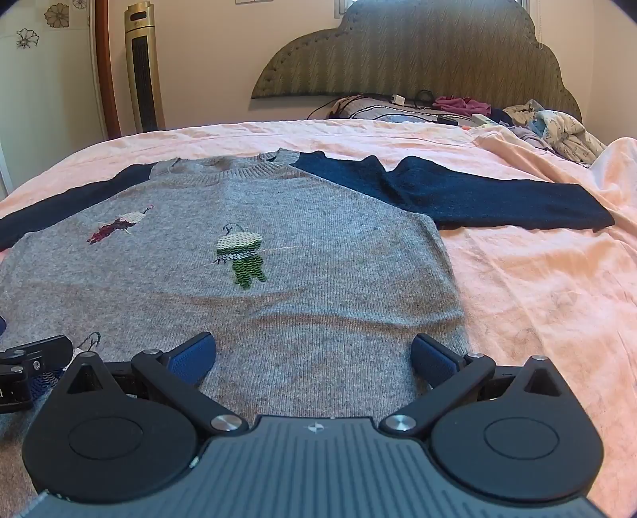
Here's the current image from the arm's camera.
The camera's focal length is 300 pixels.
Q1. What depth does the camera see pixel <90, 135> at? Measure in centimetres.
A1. 103.2 centimetres.

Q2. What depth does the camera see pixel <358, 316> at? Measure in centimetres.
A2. 16.0 centimetres.

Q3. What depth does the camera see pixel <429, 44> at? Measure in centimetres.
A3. 102.6 centimetres.

